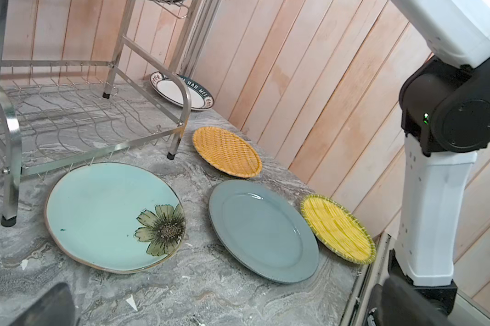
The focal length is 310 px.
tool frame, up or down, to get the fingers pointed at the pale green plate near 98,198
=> down
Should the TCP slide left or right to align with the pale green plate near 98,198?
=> left
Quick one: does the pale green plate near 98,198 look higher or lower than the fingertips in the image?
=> higher
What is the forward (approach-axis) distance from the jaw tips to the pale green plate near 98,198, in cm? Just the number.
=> 30.1
